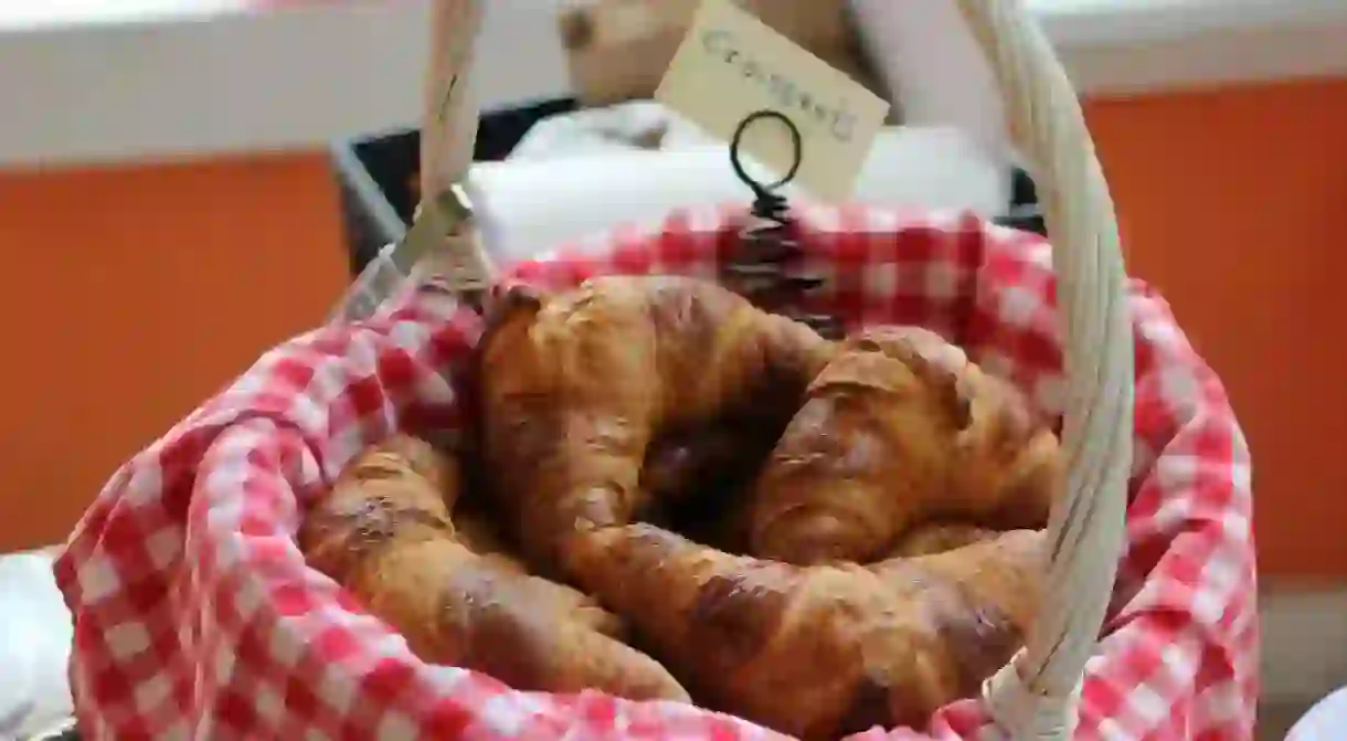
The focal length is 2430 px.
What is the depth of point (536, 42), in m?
1.271
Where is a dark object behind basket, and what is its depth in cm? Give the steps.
Location: (499, 130)
Opposite edges: (337, 173), (1032, 184)
Apparent size = √((1032 − 337)² + (184 − 173)²) = 695 px
Physical size ≈ 30.8 cm
Distance from the camera = focal length × physical size / apparent size = 2430 × 30.8 / 695 = 107.7 cm
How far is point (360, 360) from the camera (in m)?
0.849
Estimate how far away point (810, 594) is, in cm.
73.8
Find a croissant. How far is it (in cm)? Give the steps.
Location: (464, 585)
Opposite edges: (329, 494), (687, 698)
Apparent size = √((687 − 329)² + (698 − 494)²) = 412 px
Physical size ≈ 12.8 cm
Distance from the camera = focal length × physical size / apparent size = 2430 × 12.8 / 412 = 75.5 cm
